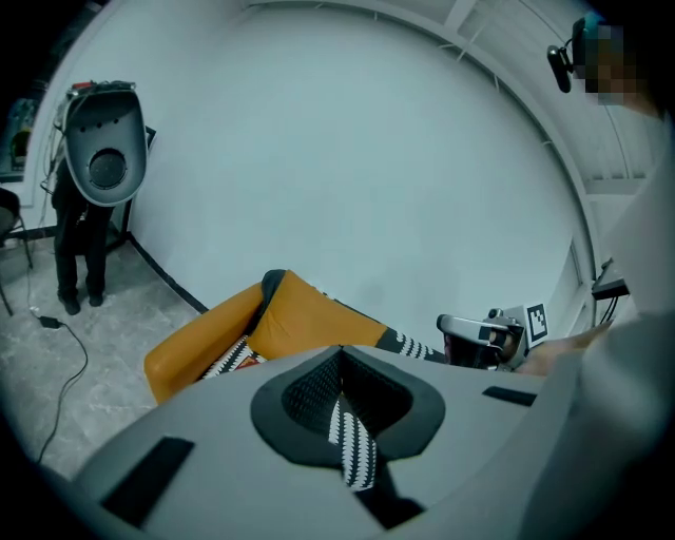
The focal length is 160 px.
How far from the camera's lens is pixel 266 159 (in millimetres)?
698

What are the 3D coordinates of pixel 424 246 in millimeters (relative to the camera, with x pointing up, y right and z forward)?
(123, 464, 794)

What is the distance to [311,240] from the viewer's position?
2.598 ft

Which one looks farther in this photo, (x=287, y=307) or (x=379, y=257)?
(x=379, y=257)

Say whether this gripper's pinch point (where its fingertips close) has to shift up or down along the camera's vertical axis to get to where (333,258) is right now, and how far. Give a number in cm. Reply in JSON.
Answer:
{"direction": "up", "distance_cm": 10.5}

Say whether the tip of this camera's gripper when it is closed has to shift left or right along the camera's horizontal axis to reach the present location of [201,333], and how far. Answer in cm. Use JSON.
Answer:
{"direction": "left", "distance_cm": 39.5}

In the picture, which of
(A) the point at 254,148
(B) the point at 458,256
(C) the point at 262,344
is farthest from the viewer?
(B) the point at 458,256

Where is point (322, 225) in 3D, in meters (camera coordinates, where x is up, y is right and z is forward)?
(0.219, -0.081, 0.775)

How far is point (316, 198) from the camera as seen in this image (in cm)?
74.8

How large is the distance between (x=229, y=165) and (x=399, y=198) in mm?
946

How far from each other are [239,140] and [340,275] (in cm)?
95.5

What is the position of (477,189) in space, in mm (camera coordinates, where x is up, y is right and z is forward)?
(479, 831, 716)

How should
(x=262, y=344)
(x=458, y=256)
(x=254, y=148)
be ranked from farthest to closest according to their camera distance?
(x=458, y=256), (x=254, y=148), (x=262, y=344)

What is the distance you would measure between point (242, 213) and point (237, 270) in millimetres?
321

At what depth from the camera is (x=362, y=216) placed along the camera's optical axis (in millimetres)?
765

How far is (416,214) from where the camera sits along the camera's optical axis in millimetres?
761

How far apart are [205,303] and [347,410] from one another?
1051 mm

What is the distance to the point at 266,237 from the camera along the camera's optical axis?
0.79 meters

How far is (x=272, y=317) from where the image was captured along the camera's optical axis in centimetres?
60.7

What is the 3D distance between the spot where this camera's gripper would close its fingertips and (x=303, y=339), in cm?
54.9

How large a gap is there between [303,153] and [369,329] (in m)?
0.91

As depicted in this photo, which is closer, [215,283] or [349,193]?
[349,193]

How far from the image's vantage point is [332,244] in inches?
31.29

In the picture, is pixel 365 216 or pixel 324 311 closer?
pixel 324 311

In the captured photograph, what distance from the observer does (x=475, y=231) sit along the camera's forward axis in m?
0.77

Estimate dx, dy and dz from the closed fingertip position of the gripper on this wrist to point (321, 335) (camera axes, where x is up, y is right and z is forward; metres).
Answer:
(-0.213, -0.077, 0.494)

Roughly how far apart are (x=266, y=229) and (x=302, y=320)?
50.1 centimetres
